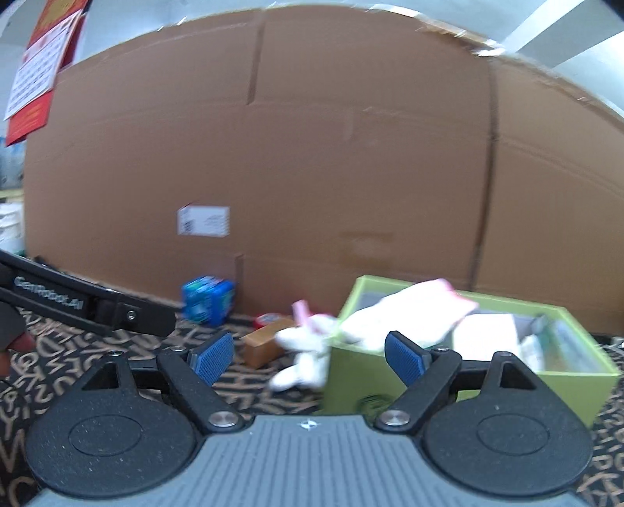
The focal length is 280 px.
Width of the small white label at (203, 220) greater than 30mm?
yes
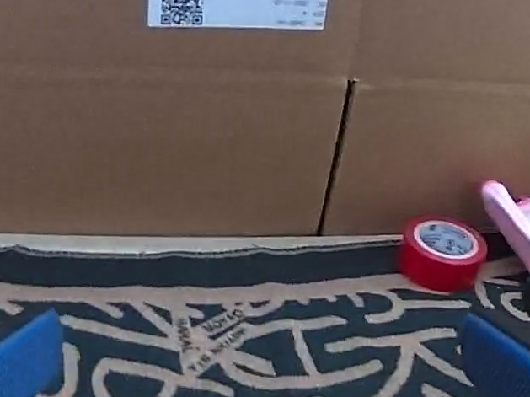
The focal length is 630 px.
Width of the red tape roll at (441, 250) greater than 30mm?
yes
